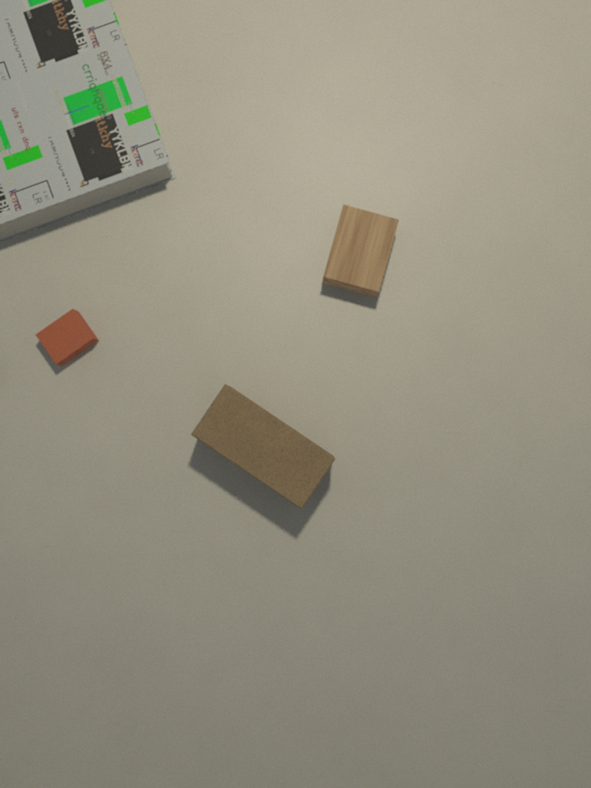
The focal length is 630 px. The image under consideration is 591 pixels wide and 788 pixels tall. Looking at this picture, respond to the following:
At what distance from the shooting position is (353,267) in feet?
1.335

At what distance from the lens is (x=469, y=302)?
0.425 m

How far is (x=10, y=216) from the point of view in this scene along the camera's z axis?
401mm

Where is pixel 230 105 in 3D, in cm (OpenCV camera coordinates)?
(-4.5, -19.8, 43.0)

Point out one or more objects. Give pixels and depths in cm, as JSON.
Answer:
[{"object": "box", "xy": [263, 445], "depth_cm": 38.6}]

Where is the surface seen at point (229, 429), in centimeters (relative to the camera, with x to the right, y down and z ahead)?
(-4.1, 2.2, 38.6)

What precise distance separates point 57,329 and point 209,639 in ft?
0.752

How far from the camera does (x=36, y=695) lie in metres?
0.416

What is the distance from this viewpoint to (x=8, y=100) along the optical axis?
40.4 cm

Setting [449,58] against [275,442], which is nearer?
[275,442]

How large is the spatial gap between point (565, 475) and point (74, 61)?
423 millimetres

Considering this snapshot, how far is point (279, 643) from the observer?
1.370ft

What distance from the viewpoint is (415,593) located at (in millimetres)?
419

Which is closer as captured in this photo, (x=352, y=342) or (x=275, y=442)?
(x=275, y=442)

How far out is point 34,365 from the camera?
1.392 feet

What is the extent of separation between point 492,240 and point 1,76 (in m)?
0.340

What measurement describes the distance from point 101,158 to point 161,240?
0.063m
